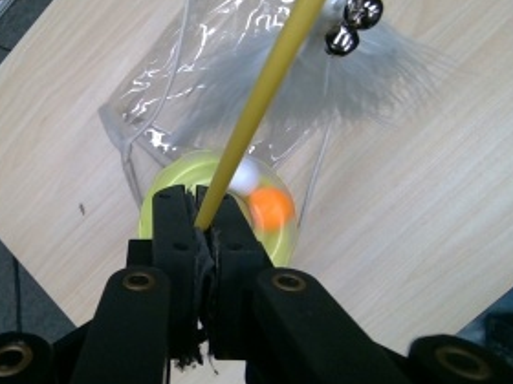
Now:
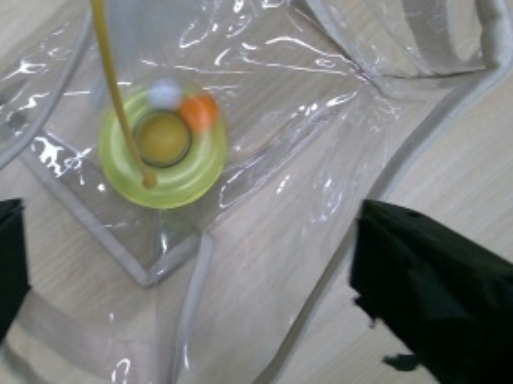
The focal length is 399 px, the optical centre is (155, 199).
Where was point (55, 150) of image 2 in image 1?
[160, 136]
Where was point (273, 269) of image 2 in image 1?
[319, 199]
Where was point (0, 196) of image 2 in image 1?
[129, 170]
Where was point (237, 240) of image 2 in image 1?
[290, 181]
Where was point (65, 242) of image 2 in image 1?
hidden
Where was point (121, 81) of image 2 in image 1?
[198, 85]
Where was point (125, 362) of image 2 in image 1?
hidden
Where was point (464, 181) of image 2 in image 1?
[468, 117]
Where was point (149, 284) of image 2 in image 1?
hidden
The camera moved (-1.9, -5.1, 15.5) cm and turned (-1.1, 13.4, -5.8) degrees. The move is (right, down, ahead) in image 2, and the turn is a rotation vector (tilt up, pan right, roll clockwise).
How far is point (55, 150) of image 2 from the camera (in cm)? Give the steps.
In image 1: (160, 136)
Lens distortion: small
With the camera's turn undone = (160, 136) rotated by (1.1, -13.4, 5.8) degrees = (72, 123)
Shift in y = 123 − 150 = -27 px
Pixels from centre = 123 − 199 = -76 px
Depth = (focal length × move down − pixels from centre × move ahead) ÷ shift = (399 × (-5.1) − (-76) × 15.5) ÷ (-27) = (-2034.9 − (-1178)) ÷ (-27) = -856.9 ÷ (-27) = 31.7 cm
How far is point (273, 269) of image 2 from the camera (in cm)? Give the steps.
In image 1: (319, 199)
Lens distortion: small
With the camera's turn undone = (319, 199) rotated by (1.1, -13.4, 5.8) degrees = (218, 203)
Shift in y = 203 − 269 = -66 px
Pixels from centre = 203 − 199 = 4 px
Depth = (focal length × move down − pixels from centre × move ahead) ÷ shift = (399 × (-5.1) − 4 × 15.5) ÷ (-66) = (-2034.9 − 62) ÷ (-66) = -2096.9 ÷ (-66) = 31.8 cm
